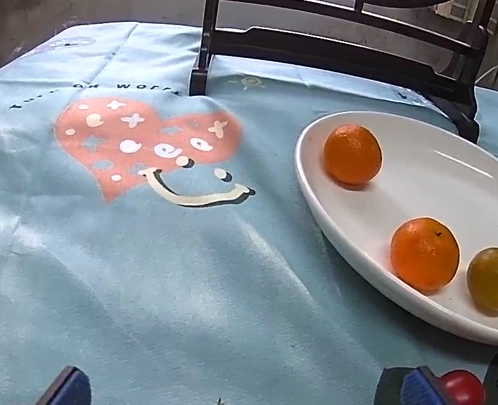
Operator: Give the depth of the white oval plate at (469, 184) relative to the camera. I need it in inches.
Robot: 13.4 in
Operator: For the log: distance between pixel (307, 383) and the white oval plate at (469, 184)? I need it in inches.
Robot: 10.7 in
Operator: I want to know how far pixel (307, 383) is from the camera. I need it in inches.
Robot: 6.7 in
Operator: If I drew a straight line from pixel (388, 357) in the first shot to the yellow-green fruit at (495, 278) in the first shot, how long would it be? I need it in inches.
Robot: 3.3 in
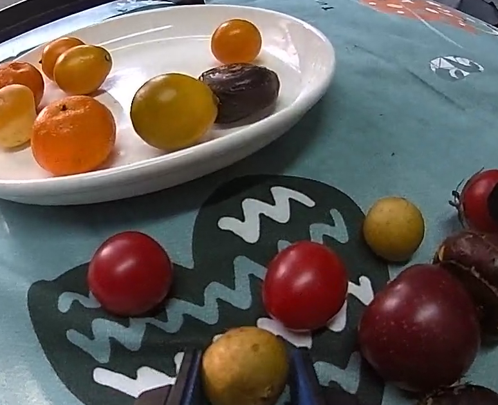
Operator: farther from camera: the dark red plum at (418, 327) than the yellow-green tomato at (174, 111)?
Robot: no
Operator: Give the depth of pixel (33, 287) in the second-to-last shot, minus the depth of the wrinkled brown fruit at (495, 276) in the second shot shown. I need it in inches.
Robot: 3.1 in
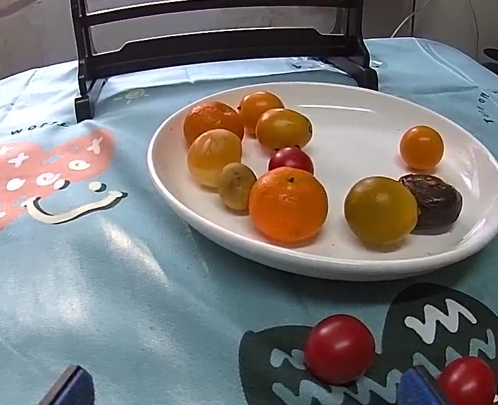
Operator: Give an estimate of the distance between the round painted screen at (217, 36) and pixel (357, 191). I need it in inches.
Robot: 13.3 in
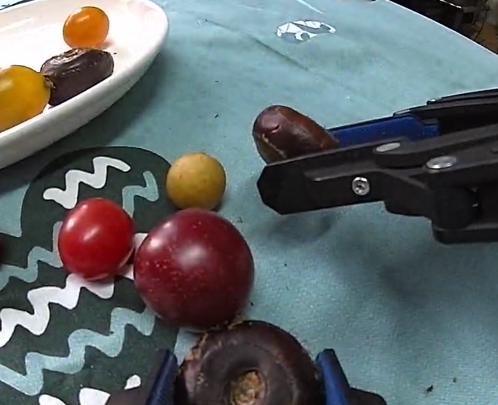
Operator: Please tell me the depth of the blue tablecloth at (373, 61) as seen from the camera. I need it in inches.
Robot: 10.5 in
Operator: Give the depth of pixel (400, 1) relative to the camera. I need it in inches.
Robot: 34.9 in
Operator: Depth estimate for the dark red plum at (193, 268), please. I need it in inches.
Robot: 4.5 in
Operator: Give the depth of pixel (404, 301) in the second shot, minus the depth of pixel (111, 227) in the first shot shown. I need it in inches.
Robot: -4.9 in
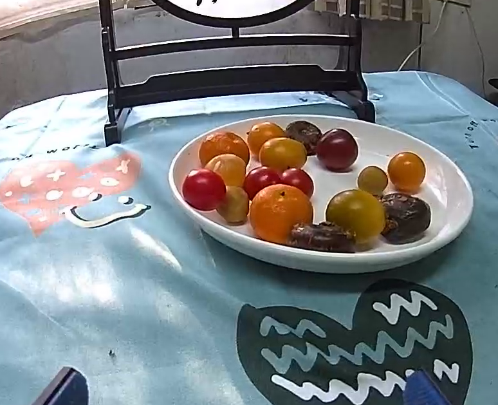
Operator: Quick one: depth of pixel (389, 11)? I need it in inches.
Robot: 37.8 in
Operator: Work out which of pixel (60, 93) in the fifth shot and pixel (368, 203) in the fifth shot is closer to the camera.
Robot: pixel (368, 203) in the fifth shot
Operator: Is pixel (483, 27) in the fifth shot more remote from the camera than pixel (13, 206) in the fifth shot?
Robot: yes
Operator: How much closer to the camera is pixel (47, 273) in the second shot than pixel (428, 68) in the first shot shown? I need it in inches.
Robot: 12.4 in
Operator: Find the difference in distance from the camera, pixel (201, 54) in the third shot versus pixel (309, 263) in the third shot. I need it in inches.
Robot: 11.6 in
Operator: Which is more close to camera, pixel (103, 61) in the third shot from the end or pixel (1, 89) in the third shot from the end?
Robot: pixel (103, 61) in the third shot from the end
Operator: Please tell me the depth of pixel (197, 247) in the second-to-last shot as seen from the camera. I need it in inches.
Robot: 4.6 in
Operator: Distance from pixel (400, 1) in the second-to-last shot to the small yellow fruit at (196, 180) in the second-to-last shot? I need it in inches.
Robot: 39.0 in
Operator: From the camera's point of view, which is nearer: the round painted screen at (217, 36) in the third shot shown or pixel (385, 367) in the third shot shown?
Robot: pixel (385, 367) in the third shot shown
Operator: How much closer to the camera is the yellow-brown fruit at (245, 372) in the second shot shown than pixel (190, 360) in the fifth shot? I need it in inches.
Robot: 4.0 in
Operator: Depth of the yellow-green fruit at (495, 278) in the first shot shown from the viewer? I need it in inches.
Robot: 7.9 in
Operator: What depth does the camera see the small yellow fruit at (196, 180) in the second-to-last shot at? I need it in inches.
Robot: 6.1 in
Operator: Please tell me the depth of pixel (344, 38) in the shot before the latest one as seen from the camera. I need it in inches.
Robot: 10.9 in
